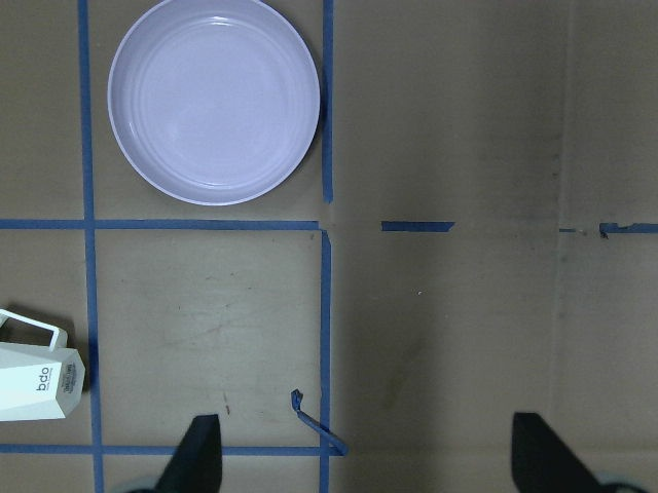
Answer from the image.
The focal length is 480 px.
The gripper should point straight at the pale lavender plate at <213, 100>. How far must it move in each in-plane direction?
[a] 12.9 cm to the right and 17.0 cm down [b] 12.9 cm to the left and 17.0 cm up [c] 12.9 cm to the left and 17.0 cm down [d] 12.9 cm to the right and 17.0 cm up
=> b
How far forward until the jaws are level with the pale lavender plate at <213, 100>?
[a] 61.8 cm [b] 32.6 cm
=> b
